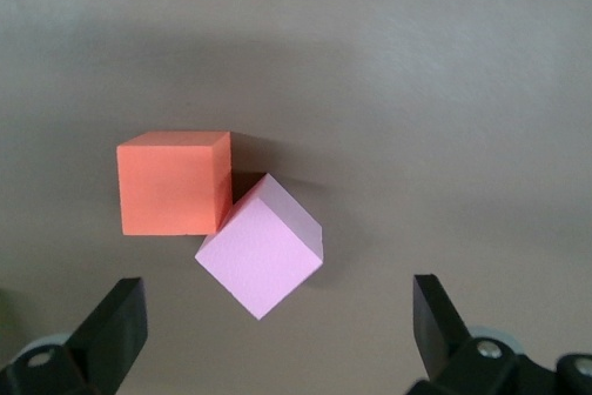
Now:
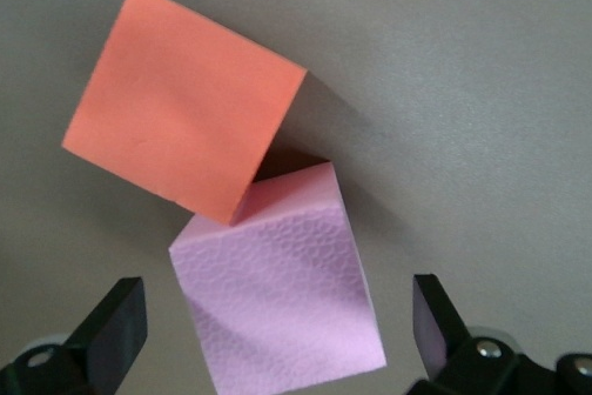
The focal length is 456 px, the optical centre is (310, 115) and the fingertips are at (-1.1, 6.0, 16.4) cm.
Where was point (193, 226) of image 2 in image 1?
[203, 241]
